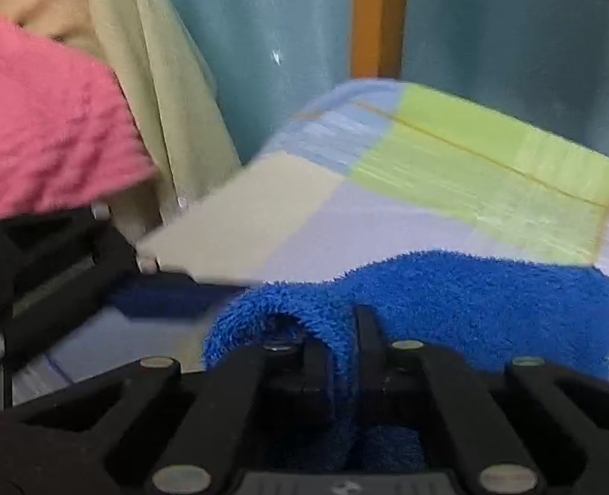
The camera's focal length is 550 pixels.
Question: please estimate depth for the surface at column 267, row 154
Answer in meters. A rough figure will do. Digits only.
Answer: 0.40

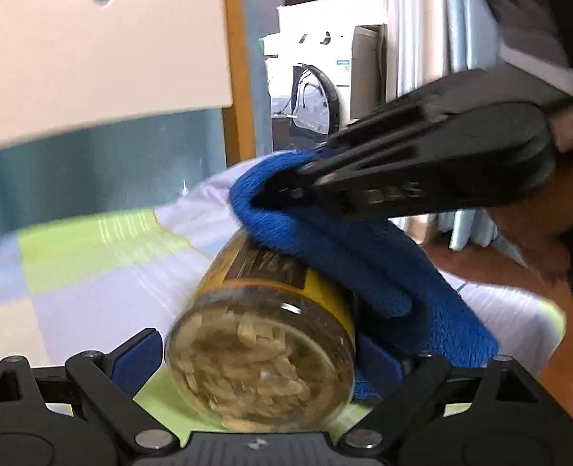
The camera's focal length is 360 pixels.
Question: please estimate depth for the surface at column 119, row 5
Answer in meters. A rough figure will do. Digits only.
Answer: 0.29

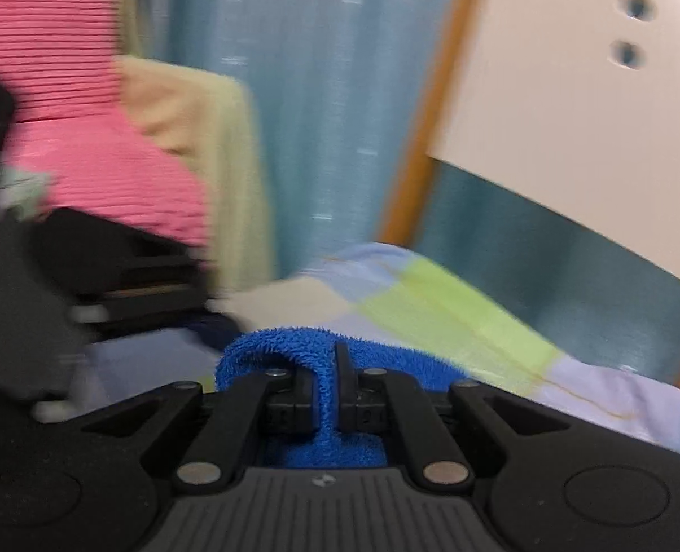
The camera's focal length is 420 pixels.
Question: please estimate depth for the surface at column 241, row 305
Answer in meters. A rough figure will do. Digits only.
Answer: 0.34

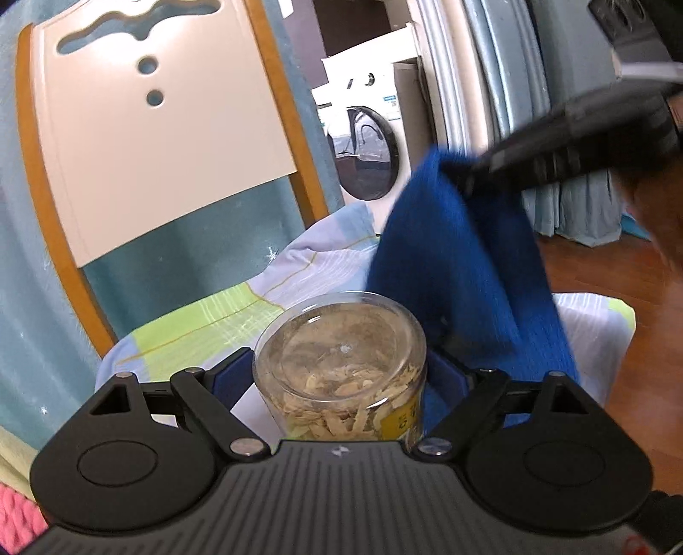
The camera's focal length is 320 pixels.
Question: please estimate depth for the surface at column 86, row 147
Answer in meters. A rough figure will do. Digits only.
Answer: 0.23

